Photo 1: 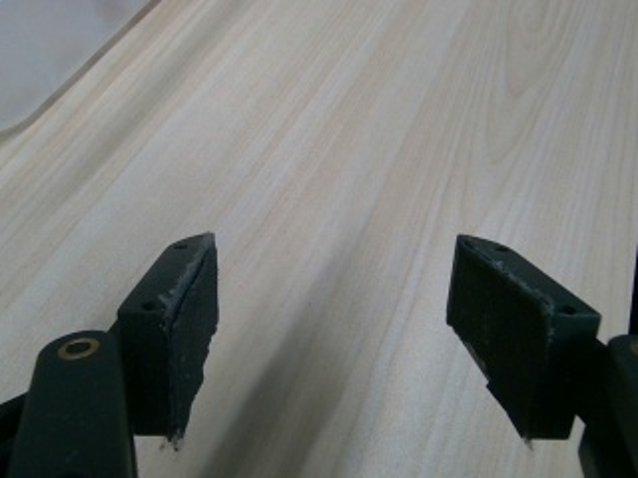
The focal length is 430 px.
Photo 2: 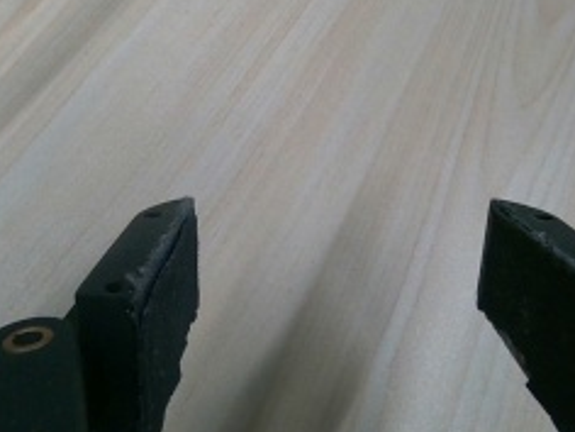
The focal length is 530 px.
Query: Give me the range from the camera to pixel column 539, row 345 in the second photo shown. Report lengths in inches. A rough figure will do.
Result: 3
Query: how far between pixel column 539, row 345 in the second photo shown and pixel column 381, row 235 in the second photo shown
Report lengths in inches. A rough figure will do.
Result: 3
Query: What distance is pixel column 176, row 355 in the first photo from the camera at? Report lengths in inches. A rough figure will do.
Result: 3
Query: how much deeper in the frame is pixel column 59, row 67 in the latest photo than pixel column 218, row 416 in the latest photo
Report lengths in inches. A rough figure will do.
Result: 1
